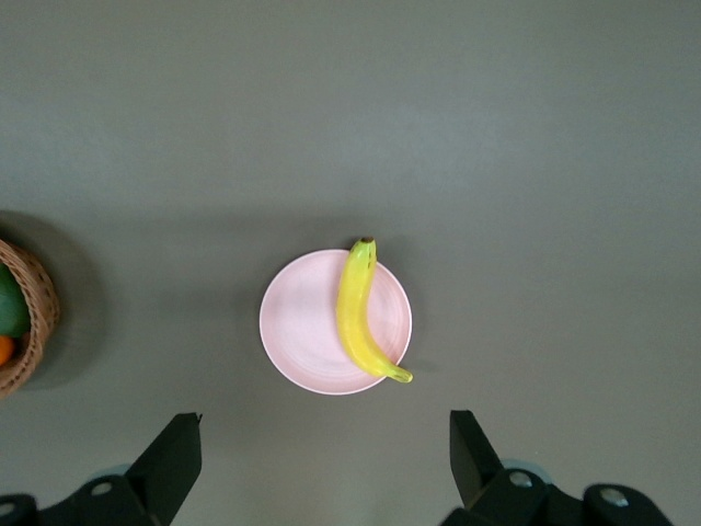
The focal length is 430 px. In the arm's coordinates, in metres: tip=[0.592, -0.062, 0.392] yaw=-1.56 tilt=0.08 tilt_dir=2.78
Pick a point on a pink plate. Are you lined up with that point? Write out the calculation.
Pink plate: at (302, 345)
Going straight down, the gripper lands at: (349, 259)
Gap right in the image ≈ -0.066 m
Gap up in the image ≈ -0.126 m
Image right, in the arm's axes = (cos(yaw), sin(yaw)) = (cos(-1.56), sin(-1.56)) = (0.011, -1.000)
Image up, in the arm's axes = (-sin(yaw), cos(yaw)) = (1.000, 0.011)
Move = gap right * image right + gap up * image up = -0.066 * (0.011, -1.000) + (-0.126) * (1.000, 0.011) = (-0.127, 0.065) m
Target = tip + move = (0.592, -0.062) + (-0.127, 0.065) = (0.465, 0.003) m
Distance to move = sqrt((-0.127)^2 + 0.065^2) = 0.143 m
Lined up (within 0.02 m)? 0.143 >= 0.02, so no
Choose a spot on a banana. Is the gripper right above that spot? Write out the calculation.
Banana: at (362, 347)
Going straight down, the gripper lands at: (349, 259)
Gap right in the image ≈ 0.014 m
Gap up in the image ≈ -0.118 m
Image right, in the arm's axes = (cos(yaw), sin(yaw)) = (cos(-1.56), sin(-1.56)) = (0.011, -1.000)
Image up, in the arm's axes = (-sin(yaw), cos(yaw)) = (1.000, 0.011)
Move = gap right * image right + gap up * image up = 0.014 * (0.011, -1.000) + (-0.118) * (1.000, 0.011) = (-0.118, -0.015) m
Target = tip + move = (0.592, -0.062) + (-0.118, -0.015) = (0.474, -0.077) m
Distance to move = sqrt((-0.118)^2 + (-0.015)^2) = 0.119 m
Lined up (within 0.02 m)? 0.119 >= 0.02, so no
